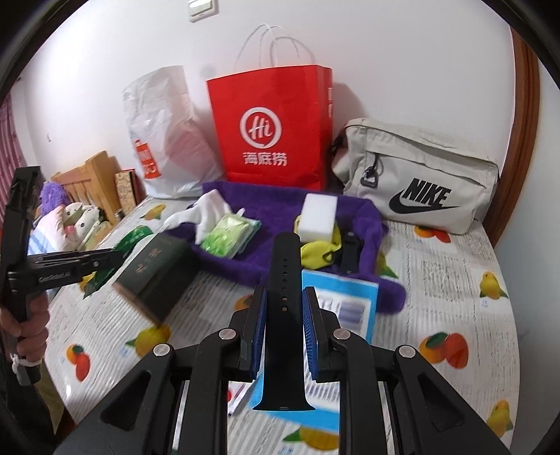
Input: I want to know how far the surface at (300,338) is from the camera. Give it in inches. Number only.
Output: 4.0
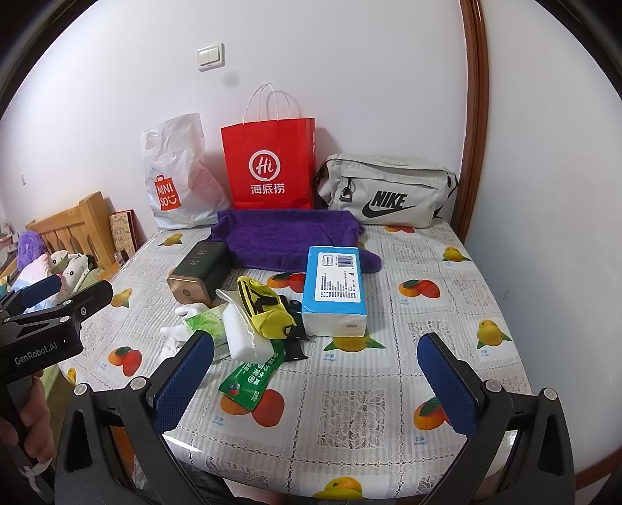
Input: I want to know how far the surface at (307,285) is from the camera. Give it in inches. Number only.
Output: 14.0
